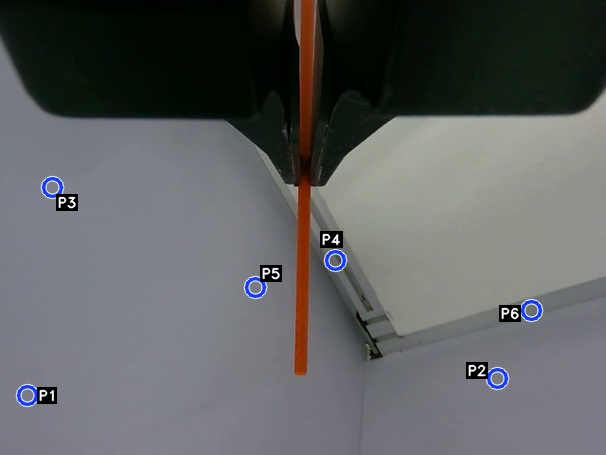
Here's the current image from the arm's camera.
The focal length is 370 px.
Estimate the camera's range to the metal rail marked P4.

approximately 443mm

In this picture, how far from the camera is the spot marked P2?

approximately 370mm

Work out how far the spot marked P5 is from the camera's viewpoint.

approximately 322mm

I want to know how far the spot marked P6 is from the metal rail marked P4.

approximately 221mm

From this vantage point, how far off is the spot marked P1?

approximately 151mm

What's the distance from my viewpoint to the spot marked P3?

approximately 193mm

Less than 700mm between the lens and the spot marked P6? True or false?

true

